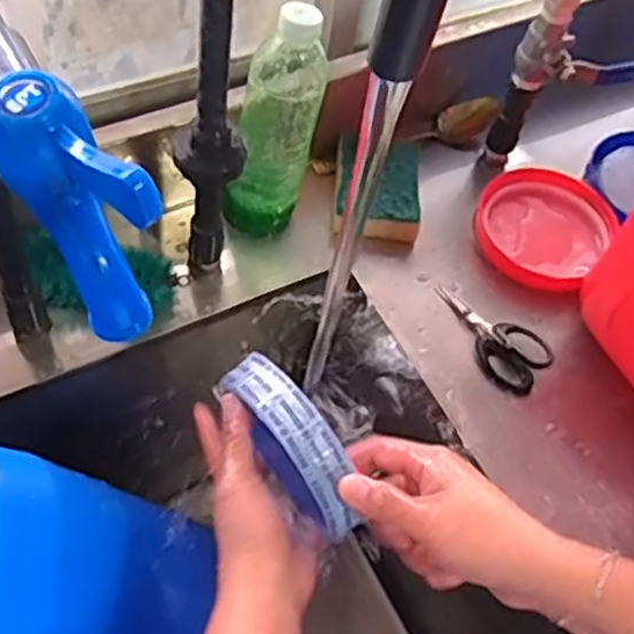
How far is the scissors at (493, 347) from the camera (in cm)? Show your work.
Edges: (437, 294), (553, 352)
Real size parallel to the image plane ~ 10.5 cm
Size in the image = sqrt((553 - 437)**2 + (352 - 294)**2) = 130 px
Focal length ~ 790 px
Depth = focal length * real size / size in the image = 790 * 10.5 / 130 = 63.8 cm
